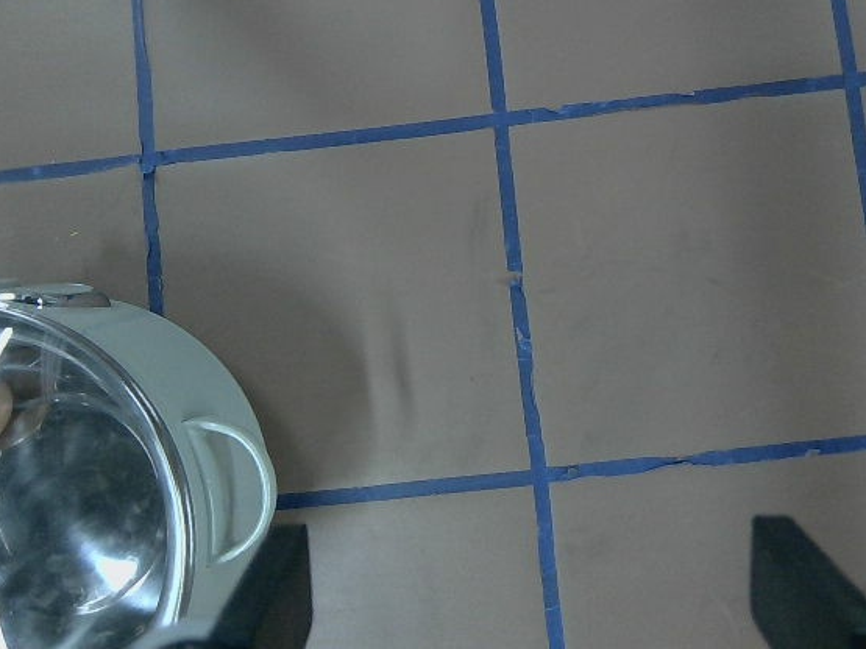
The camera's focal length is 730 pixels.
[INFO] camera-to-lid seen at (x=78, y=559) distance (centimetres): 43.7
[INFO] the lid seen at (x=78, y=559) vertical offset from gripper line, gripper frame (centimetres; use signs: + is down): +14.4
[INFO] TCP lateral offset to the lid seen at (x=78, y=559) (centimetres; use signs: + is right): -25.0
